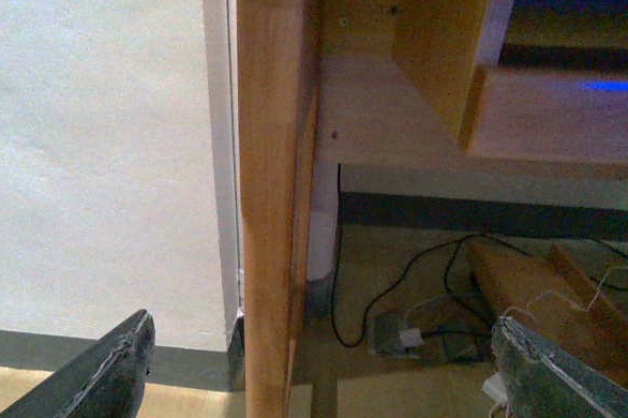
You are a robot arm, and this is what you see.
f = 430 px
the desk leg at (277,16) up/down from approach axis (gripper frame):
up by 0.06 m
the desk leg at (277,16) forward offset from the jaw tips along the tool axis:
0.18 m
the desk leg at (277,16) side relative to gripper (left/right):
left
